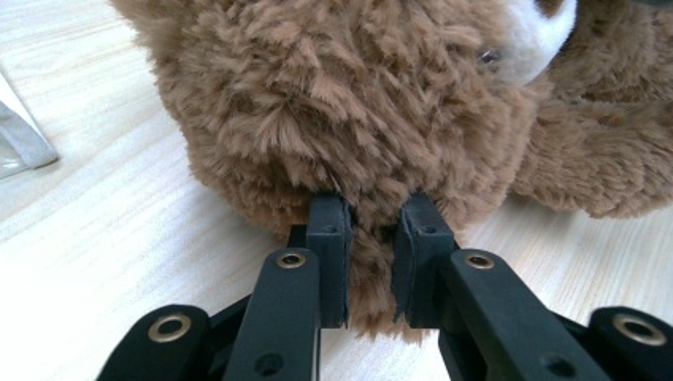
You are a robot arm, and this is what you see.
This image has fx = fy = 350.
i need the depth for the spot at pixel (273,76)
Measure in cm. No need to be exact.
Approx. 8 centimeters
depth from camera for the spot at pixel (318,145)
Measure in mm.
Approx. 86 millimeters
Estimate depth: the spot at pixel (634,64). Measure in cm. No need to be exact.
Approx. 15 centimeters
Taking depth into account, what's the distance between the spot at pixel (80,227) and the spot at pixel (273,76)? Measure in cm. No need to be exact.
Approx. 11 centimeters
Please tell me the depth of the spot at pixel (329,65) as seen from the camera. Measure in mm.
Approx. 80 millimeters
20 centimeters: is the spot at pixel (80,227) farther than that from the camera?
No
